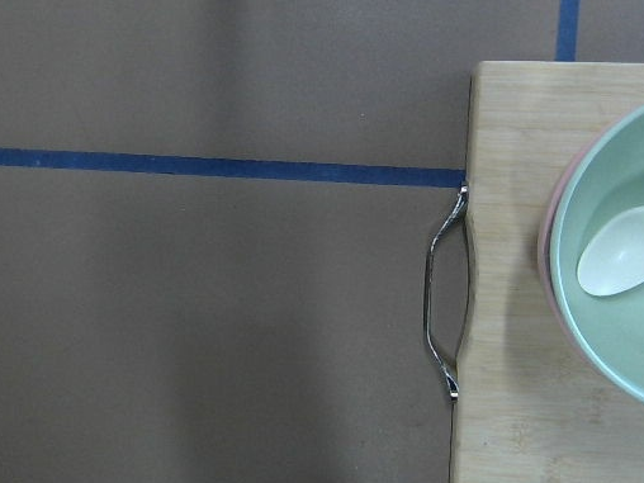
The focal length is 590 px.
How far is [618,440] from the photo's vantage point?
0.309 meters

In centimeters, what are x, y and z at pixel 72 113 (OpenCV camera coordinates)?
(-14.1, -7.2, 33.2)

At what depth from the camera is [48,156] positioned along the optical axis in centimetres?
33.4

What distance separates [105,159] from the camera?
33.2 cm

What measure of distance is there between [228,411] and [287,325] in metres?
0.061

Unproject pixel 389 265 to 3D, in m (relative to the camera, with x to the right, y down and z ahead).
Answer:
(0.038, 0.013, 0.325)

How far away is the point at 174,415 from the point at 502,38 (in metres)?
0.278

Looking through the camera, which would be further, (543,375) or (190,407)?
(190,407)

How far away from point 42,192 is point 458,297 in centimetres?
24.3

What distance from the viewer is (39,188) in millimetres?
335

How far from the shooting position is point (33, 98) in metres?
0.333

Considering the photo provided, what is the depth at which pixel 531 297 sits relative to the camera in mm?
307

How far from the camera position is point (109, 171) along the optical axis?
0.332 metres

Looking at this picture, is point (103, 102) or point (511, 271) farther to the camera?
point (103, 102)

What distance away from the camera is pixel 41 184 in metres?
0.335

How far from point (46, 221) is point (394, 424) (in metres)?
0.230

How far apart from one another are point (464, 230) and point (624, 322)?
0.090m

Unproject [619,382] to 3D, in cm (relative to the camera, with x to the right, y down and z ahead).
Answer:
(12.0, 5.7, 23.6)

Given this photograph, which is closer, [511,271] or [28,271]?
[511,271]

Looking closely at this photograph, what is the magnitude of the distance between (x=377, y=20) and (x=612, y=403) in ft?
0.785

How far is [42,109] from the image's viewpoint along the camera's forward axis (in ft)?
1.093
